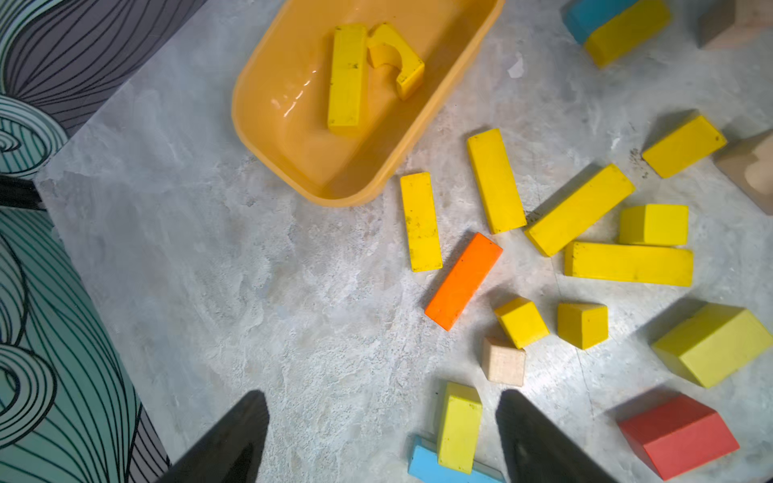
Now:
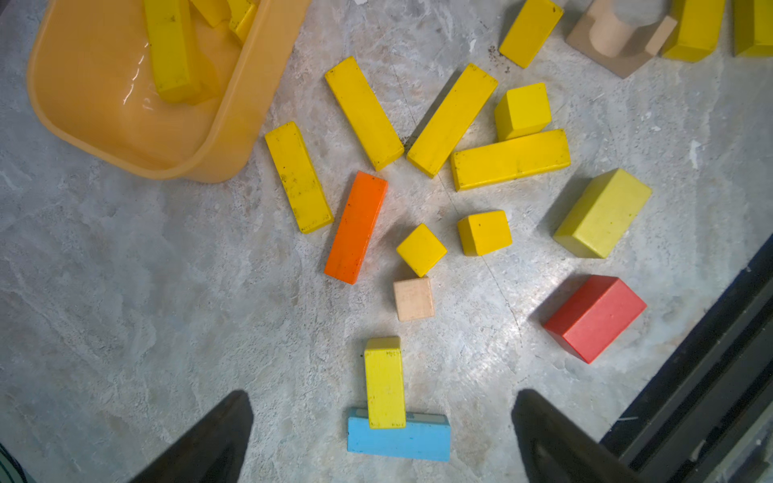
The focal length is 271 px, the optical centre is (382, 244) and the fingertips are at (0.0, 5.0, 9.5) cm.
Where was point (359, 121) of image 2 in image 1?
[490, 187]
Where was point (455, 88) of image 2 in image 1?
[591, 183]
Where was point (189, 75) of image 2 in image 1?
[358, 118]
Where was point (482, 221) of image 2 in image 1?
[591, 317]
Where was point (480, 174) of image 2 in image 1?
[596, 269]
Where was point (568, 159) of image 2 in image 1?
[689, 280]
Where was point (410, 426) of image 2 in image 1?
[473, 474]
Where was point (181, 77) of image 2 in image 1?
[351, 118]
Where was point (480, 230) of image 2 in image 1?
[588, 325]
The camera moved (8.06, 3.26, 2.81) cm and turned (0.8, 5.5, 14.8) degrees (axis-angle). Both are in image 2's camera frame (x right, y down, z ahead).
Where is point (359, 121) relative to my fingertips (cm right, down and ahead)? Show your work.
Match in image 1: (490, 187)
Lens distortion: small
Corrected for the turn = (490, 187) rotated by (-0.8, -5.5, -14.8) degrees = (444, 171)
Disparity in x = 444 - 359 = 85 px
Pixels from centre = 444 - 382 = 62 px
Depth = (focal length · move right - pixels from centre · move ahead) / disparity = (271 · 8.06 - 62 · 2.81) / 85 = (2184.26 - 174.22) / 85 = 2010.04 / 85 = 23.6 cm
Right of the camera ≈ -1.9 cm
Down from the camera ≈ -10.0 cm
Offset = (right, down, depth) - fingertips = (-1.9, -10.0, 23.6) - (0.0, 5.0, 9.5) = (-1.9, -15.0, 14.1) cm
If I closed now, would that point be between the fingertips? no
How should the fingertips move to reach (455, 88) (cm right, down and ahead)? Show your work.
Match in image 1: (591, 183)
Lens distortion: small
Corrected for the turn = (591, 183) rotated by (-0.8, -5.5, -14.8) degrees = (532, 146)
Disparity in x = 532 - 455 = 77 px
Pixels from centre = 532 - 382 = 150 px
Depth = (focal length · move right - pixels from centre · move ahead) / disparity = (271 · 8.06 - 150 · 2.81) / 77 = (2184.26 - 421.5) / 77 = 1762.76 / 77 = 22.9 cm
Right of the camera ≈ 6.2 cm
Down from the camera ≈ -12.4 cm
Offset = (right, down, depth) - fingertips = (6.2, -12.4, 22.9) - (0.0, 5.0, 9.5) = (6.2, -17.4, 13.4) cm
If I closed now, would that point be between the fingertips? no
